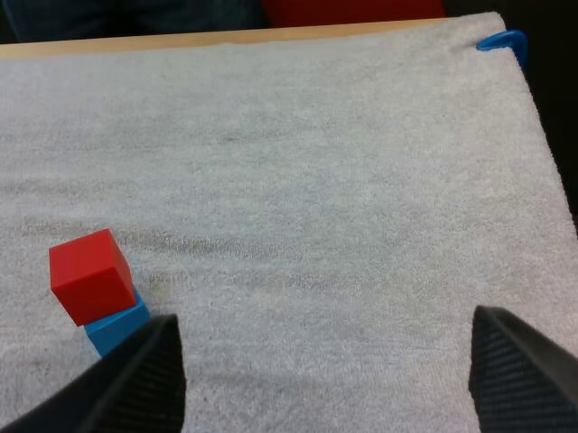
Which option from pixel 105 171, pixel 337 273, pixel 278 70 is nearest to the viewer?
pixel 337 273

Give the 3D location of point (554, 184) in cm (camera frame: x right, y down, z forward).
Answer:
(21.2, -3.3, 45.5)

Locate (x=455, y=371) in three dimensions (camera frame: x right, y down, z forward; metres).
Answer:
(0.100, 0.091, 0.346)

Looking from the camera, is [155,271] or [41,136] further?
[41,136]

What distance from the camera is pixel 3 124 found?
1.958 feet

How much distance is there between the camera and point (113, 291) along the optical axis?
356 millimetres

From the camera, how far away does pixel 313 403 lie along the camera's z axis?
13.32 inches

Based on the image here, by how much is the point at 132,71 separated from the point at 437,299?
1.501 feet

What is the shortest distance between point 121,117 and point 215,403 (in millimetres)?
357

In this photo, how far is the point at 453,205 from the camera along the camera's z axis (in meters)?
0.45

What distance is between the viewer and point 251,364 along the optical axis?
1.186 ft

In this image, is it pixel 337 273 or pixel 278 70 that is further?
pixel 278 70

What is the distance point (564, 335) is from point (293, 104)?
33.9 centimetres

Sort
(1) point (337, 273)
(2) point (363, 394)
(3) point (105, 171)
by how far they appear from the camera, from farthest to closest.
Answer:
1. (3) point (105, 171)
2. (1) point (337, 273)
3. (2) point (363, 394)

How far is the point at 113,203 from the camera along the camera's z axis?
49.0 cm

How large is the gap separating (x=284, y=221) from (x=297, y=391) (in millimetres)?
154

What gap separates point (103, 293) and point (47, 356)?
71 millimetres

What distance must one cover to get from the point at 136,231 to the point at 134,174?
7.8 cm

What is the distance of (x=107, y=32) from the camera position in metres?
0.80

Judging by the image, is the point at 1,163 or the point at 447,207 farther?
the point at 1,163

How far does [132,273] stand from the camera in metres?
0.43

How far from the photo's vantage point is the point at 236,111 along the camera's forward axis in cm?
57.3

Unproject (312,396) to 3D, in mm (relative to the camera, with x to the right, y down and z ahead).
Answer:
(11, 106, 342)
